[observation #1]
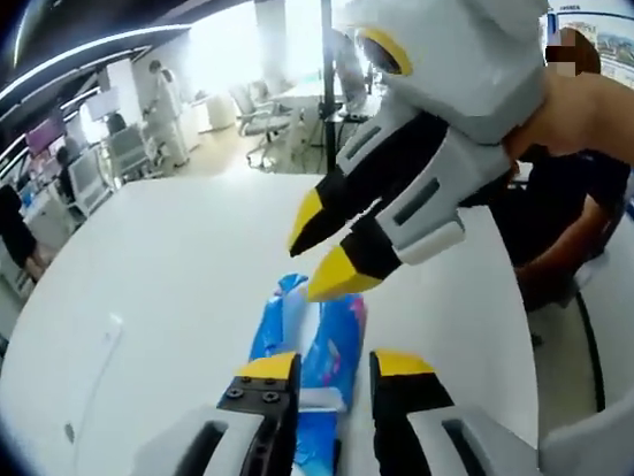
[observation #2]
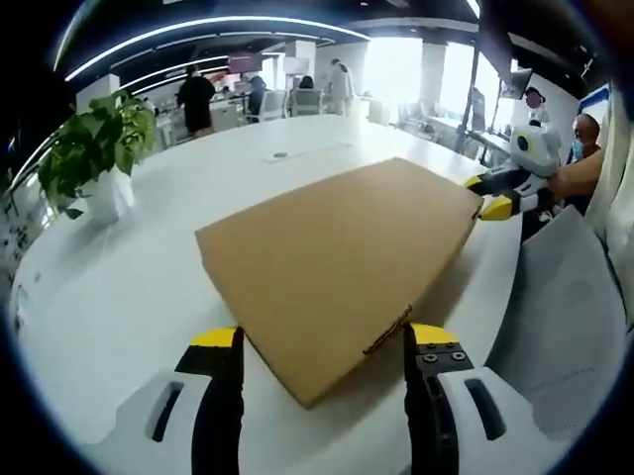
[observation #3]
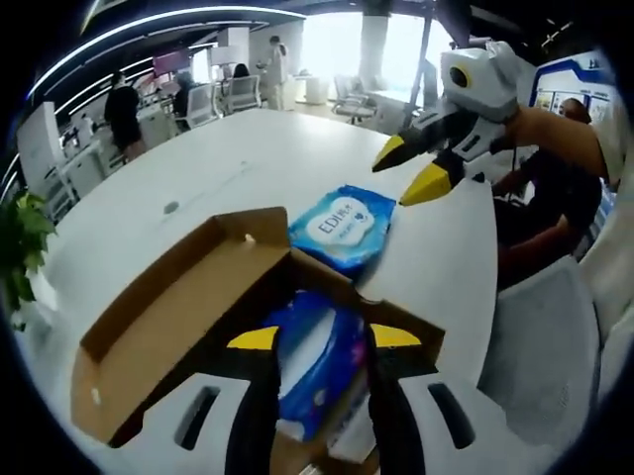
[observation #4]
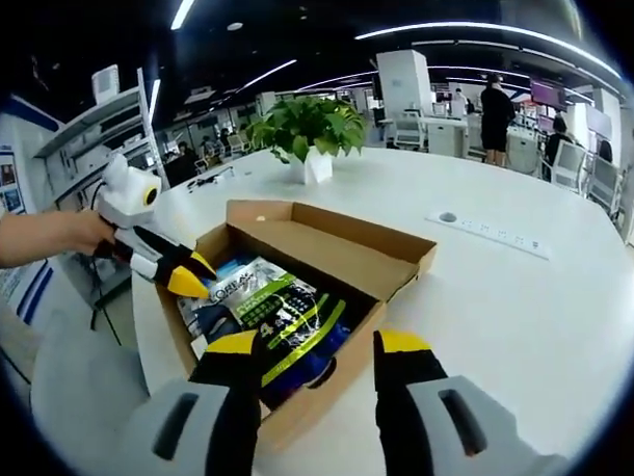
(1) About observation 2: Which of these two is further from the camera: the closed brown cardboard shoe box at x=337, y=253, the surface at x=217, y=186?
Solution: The surface at x=217, y=186
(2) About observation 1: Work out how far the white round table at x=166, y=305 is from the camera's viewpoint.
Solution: 30.1 centimeters
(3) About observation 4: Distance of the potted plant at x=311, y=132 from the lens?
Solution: 58.0 centimeters
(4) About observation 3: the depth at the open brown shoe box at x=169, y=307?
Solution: 17.4 centimeters
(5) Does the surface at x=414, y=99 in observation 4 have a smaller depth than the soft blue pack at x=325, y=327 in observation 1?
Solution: Nope
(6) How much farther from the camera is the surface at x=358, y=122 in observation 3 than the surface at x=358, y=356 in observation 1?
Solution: 233.1 centimeters
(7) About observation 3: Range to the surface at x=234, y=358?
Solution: 6.9 centimeters
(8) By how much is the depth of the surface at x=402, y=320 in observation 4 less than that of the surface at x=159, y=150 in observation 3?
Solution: 35.2 centimeters
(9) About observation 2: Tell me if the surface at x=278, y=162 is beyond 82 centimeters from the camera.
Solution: Nope
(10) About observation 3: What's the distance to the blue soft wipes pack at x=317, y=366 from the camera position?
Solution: 13.9 centimeters
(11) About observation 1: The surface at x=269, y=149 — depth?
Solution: 259.5 centimeters
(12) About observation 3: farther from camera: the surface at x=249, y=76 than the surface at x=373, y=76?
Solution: Nope
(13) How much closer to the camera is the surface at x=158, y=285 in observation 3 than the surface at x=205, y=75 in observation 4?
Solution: 319.8 centimeters
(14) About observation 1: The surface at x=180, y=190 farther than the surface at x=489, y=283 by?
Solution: 30.6 centimeters
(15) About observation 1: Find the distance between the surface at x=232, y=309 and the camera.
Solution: 29.1 centimeters
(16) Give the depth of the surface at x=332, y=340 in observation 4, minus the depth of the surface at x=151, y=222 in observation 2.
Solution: -13.8 centimeters
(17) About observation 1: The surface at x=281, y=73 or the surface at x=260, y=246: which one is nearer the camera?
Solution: The surface at x=260, y=246
